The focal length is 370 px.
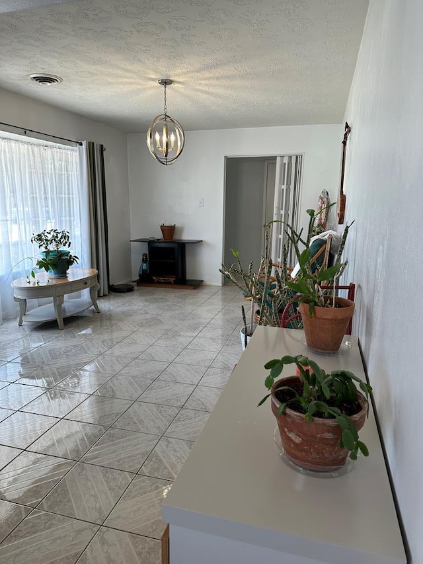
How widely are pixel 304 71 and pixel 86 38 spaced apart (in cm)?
171

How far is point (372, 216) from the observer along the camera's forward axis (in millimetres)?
1361

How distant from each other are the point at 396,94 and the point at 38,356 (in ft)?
10.2

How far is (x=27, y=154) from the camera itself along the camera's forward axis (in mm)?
4102

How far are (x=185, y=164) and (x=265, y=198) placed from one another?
1.65m

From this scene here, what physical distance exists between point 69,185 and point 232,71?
8.65 feet

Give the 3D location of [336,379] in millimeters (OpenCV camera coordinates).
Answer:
(267, 209, 793)

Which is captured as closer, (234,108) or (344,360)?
(344,360)

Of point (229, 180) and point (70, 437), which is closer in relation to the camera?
point (70, 437)

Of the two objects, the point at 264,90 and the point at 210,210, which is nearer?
the point at 264,90

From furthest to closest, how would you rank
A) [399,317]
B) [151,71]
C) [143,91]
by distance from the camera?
1. [143,91]
2. [151,71]
3. [399,317]

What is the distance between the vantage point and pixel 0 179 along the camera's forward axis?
3.80 m

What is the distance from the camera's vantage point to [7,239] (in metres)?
3.96

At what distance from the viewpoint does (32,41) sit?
2531 mm

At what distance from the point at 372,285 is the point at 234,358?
81.1 inches

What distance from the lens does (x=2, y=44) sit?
2.58 meters

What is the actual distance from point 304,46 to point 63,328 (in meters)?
3.29

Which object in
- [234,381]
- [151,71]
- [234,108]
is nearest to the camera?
[234,381]

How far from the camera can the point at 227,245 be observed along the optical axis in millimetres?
6773

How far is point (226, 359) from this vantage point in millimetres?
3123

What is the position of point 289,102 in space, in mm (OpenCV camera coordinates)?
(846, -1941, 4004)

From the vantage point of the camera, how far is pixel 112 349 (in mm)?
3318

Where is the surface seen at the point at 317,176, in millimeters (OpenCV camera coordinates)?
(1509, -1505, 5277)
